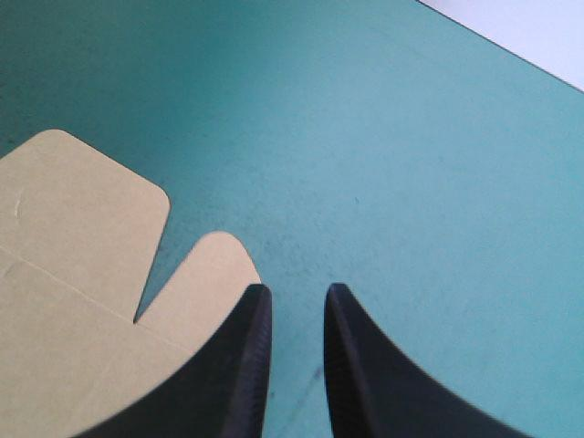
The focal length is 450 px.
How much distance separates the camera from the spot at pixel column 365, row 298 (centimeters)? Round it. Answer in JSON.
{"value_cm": 37}
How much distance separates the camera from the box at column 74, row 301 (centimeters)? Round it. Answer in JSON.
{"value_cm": 34}
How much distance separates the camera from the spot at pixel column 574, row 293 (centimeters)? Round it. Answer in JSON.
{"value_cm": 39}
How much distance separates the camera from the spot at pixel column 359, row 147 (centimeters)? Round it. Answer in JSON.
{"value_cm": 40}
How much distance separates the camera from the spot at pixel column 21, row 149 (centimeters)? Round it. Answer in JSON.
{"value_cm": 36}
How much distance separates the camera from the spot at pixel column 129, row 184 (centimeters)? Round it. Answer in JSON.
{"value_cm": 37}
